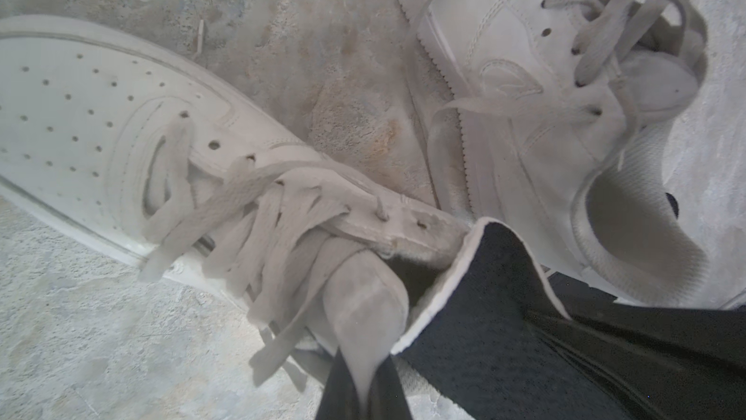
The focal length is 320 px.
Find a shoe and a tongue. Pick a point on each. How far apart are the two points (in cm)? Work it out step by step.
Shoe: at (572, 74), depth ≈ 13.3 cm
Tongue: at (661, 78), depth ≈ 11.8 cm
Difference in the image plane ≈ 2.4 cm
Depth difference = 13.3 − 11.8 = 1.5 cm
Distance = √(difference in the image plane² + depth difference²) = √(2.4² + 1.5²) = 2.8 cm
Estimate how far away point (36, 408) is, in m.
0.180
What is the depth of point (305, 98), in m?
0.196
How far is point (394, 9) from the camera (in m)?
0.202
